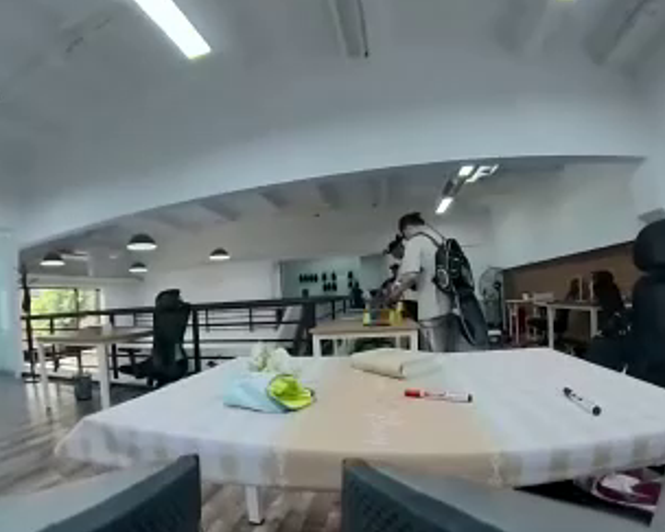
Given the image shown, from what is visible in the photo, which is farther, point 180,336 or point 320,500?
point 180,336

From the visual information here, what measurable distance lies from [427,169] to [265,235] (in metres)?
3.132

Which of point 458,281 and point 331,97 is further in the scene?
point 331,97

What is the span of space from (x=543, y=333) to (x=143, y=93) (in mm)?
6765

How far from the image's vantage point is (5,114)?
3047 mm

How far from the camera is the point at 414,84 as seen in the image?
3359 millimetres

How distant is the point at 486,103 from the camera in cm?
322.9

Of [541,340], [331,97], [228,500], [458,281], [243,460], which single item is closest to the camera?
[243,460]

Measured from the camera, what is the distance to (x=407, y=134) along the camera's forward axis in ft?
10.903

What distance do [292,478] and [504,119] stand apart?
375.2 centimetres

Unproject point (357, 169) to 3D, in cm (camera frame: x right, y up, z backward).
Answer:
(26.9, 97.7, -336.7)

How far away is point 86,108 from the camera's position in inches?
141.37

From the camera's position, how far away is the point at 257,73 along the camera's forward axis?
358.7 cm

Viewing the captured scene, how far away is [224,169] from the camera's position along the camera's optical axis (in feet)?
11.685

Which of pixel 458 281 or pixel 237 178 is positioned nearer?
pixel 458 281

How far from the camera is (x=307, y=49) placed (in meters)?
3.443

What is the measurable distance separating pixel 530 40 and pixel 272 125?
2929 millimetres

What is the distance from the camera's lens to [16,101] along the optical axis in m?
2.939

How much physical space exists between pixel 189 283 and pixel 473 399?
220.73 inches

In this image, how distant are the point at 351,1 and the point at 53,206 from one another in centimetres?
473.3

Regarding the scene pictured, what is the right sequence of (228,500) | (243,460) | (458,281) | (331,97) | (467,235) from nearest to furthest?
1. (243,460)
2. (228,500)
3. (458,281)
4. (331,97)
5. (467,235)

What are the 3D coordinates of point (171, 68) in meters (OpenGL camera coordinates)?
(-1.815, 2.428, -3.381)

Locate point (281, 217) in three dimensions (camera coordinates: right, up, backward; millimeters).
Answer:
(-880, 851, -5723)
